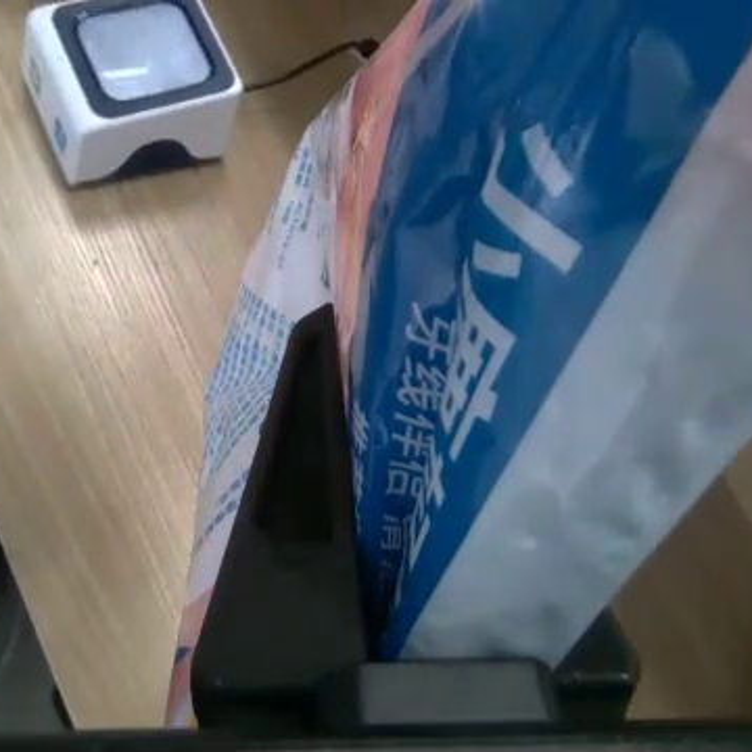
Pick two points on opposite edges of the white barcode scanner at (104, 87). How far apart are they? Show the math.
True span ≈ 12.1 cm
Edges: (32, 99), (232, 66)
Span in the image = sqrt((232 - 32)^2 + (99 - 66)^2) = 203 px
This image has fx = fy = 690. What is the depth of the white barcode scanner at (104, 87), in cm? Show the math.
Depth = focal length * true span / span in the image = 690 * 12.1 / 203 = 41.1 cm
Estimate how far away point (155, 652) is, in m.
0.338
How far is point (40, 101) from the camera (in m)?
0.409
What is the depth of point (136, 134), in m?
0.402
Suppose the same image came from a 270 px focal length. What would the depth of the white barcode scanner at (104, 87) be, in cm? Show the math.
Depth = focal length * true span / span in the image = 270 * 12.1 / 203 = 16.1 cm
